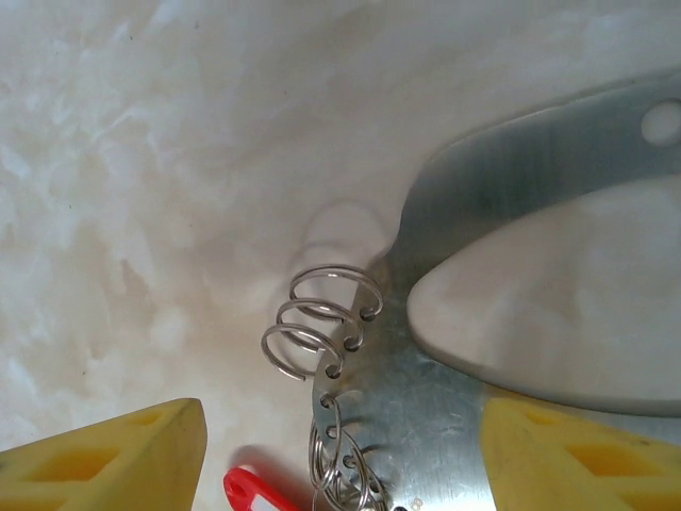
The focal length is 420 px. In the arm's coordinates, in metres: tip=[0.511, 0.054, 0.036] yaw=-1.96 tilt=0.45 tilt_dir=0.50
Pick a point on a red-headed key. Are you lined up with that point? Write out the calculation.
Red-headed key: pixel (249, 494)
Spot straight below the gripper: (372, 375)
Gap right in the image: about -0.040 m
Gap up in the image: about -0.045 m
Image right, in the arm's axes = (cos(yaw), sin(yaw)) = (cos(-1.96), sin(-1.96)) = (-0.379, -0.925)
Image up, in the arm's axes = (-sin(yaw), cos(yaw)) = (0.925, -0.379)
Move = gap right * image right + gap up * image up = -0.040 * (-0.379, -0.925) + (-0.045) * (0.925, -0.379) = (-0.026, 0.054) m
New position = tip + move = (0.511, 0.054) + (-0.026, 0.054) = (0.485, 0.108) m
Distance to move = sqrt((-0.026)^2 + 0.054^2) = 0.060 m
Lined up (within 0.02 m)? 0.060 >= 0.02, so no
